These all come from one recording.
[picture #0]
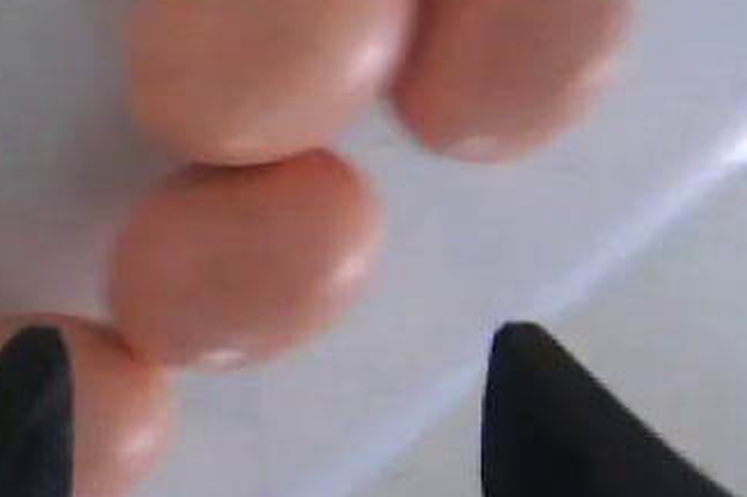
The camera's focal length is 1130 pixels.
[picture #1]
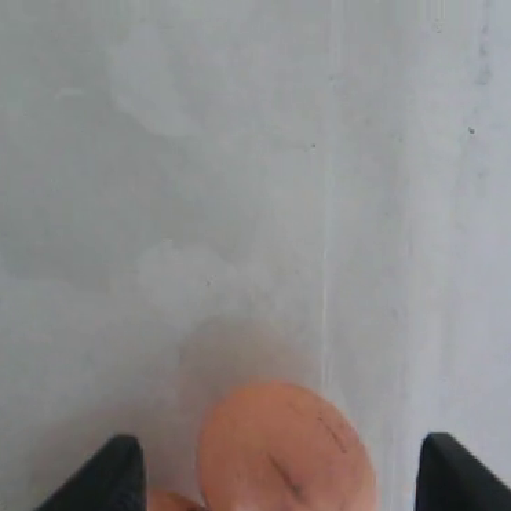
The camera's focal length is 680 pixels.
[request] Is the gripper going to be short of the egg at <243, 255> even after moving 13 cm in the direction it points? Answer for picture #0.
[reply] no
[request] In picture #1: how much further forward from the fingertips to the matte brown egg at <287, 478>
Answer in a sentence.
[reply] For the fingertips to be even with the matte brown egg at <287, 478>, the arm must advance 3.8 cm.
